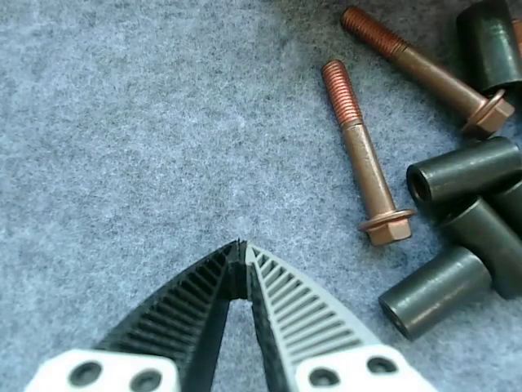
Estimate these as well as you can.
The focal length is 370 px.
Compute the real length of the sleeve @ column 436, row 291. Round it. 3 centimetres
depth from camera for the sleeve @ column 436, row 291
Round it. 12 centimetres
